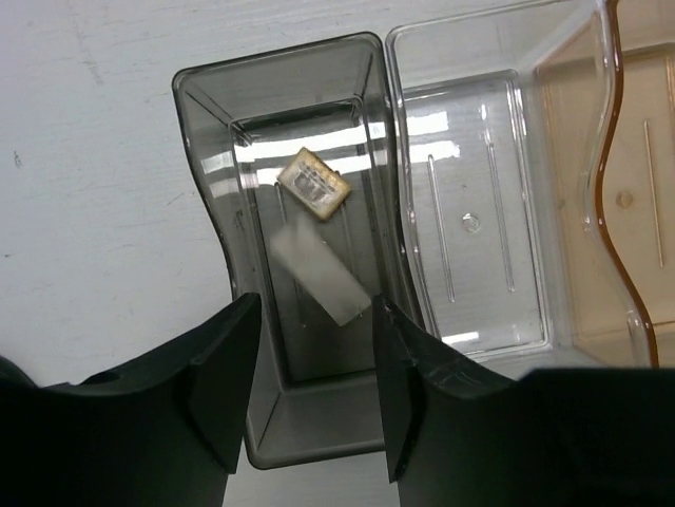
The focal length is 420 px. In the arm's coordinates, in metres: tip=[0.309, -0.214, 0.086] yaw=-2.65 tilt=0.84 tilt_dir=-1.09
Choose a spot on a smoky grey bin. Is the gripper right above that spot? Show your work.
Smoky grey bin: pixel (212, 158)
Spot straight below the gripper: (318, 285)
Error right in the image ≈ -0.045 m
Error up in the image ≈ 0.057 m
Image right, in the arm's axes = (cos(yaw), sin(yaw)) = (cos(-2.65), sin(-2.65)) = (-0.882, -0.472)
Image up, in the arm's axes = (-sin(yaw), cos(yaw)) = (0.472, -0.882)
Move = error right × image right + error up × image up = -0.045 × (-0.882, -0.472) + 0.057 × (0.472, -0.882) = (0.067, -0.029) m
Target = tip + move = (0.309, -0.214) + (0.067, -0.029) = (0.376, -0.243) m
Distance to move = √(0.067² + (-0.029)²) = 0.073 m
Lined up (within 0.02 m)? 0.073 ≥ 0.02, so no
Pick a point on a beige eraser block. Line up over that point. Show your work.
Beige eraser block: pixel (314, 183)
Spot straight below the gripper: (318, 285)
Error right in the image ≈ -0.002 m
Error up in the image ≈ 0.051 m
Image right, in the arm's axes = (cos(yaw), sin(yaw)) = (cos(-2.65), sin(-2.65)) = (-0.882, -0.472)
Image up, in the arm's axes = (-sin(yaw), cos(yaw)) = (0.472, -0.882)
Move = error right × image right + error up × image up = -0.002 × (-0.882, -0.472) + 0.051 × (0.472, -0.882) = (0.026, -0.044) m
Target = tip + move = (0.309, -0.214) + (0.026, -0.044) = (0.335, -0.258) m
Distance to move = √(0.026² + (-0.044)²) = 0.051 m
Lined up before moving (within 0.02 m)? 0.051 ≥ 0.02, so no
